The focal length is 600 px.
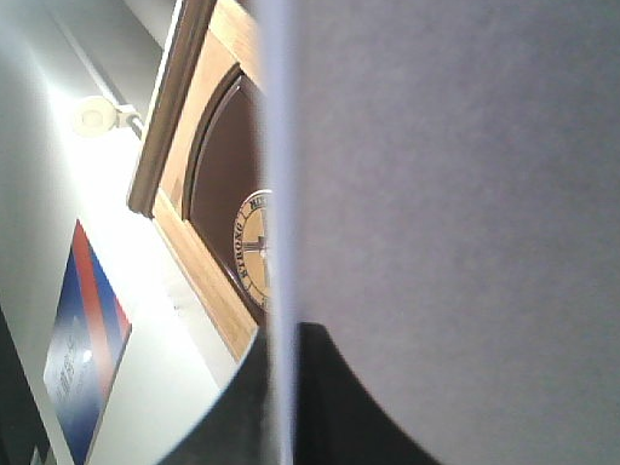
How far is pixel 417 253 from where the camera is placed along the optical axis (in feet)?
0.63

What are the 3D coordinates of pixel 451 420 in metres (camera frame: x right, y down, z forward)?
(0.046, 0.062, 0.202)

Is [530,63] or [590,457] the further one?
[590,457]

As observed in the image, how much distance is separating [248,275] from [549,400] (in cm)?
69.7

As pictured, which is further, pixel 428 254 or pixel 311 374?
pixel 428 254

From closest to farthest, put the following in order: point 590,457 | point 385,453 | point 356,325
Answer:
point 385,453, point 356,325, point 590,457

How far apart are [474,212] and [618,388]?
93mm

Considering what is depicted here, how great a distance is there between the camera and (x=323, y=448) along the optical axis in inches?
2.99

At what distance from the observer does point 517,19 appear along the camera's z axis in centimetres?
18.7

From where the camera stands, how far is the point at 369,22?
174 millimetres

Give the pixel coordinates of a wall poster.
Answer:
(85, 349)

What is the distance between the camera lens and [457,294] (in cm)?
19.7

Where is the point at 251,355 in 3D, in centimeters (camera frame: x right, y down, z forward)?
(-1.0, 2.1, 10.0)

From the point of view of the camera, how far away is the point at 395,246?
19.1cm

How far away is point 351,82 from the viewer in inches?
7.05

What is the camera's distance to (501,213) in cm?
20.0

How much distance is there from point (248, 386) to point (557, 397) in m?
0.17
